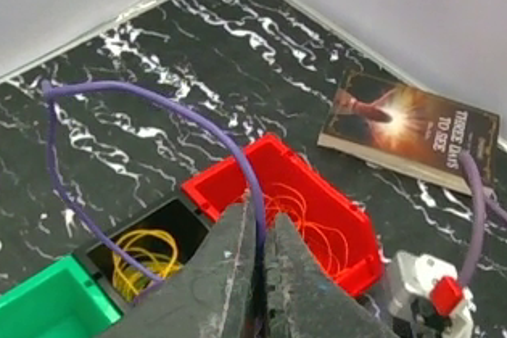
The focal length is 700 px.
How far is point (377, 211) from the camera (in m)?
0.78
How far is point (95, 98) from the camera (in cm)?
84.1
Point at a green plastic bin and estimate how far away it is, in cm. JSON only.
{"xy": [57, 311], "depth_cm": 62.5}
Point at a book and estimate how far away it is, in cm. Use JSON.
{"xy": [398, 126], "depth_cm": 86.1}
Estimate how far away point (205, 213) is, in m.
0.66
